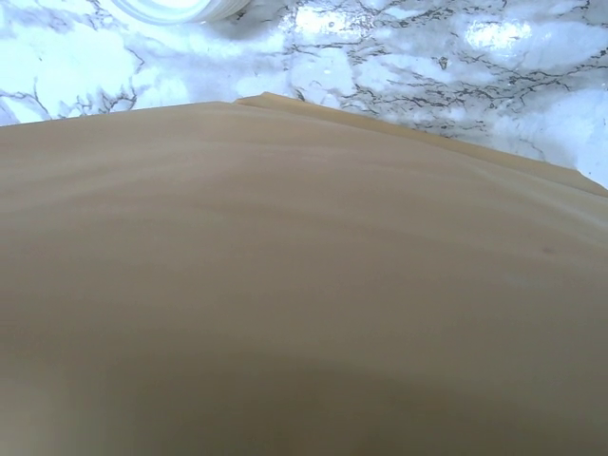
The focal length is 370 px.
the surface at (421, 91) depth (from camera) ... 23.3 centimetres
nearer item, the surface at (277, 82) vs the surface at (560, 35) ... the surface at (560, 35)
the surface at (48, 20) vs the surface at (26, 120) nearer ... the surface at (48, 20)
